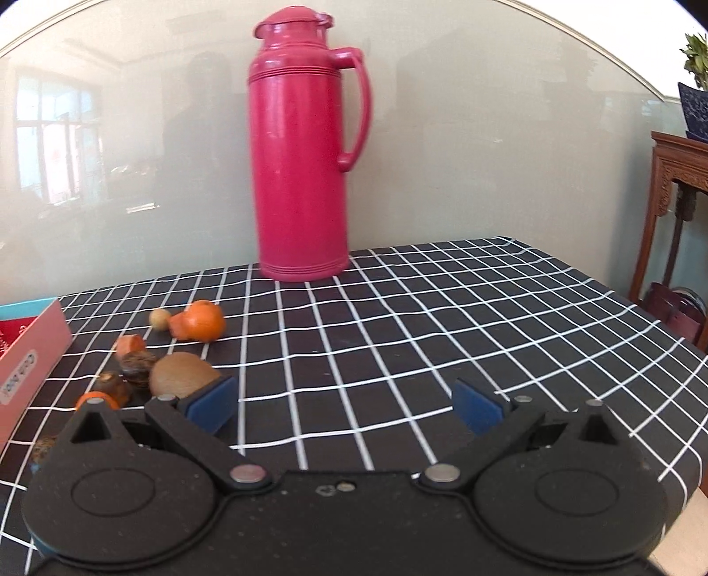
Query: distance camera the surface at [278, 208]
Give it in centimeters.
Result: 41.2 cm.
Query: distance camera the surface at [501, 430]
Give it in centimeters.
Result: 7.0 cm.
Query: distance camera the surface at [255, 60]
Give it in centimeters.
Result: 33.5 cm.
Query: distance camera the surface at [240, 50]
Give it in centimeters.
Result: 39.0 cm.
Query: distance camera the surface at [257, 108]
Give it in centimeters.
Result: 36.3 cm.
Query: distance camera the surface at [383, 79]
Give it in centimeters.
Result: 46.2 cm.
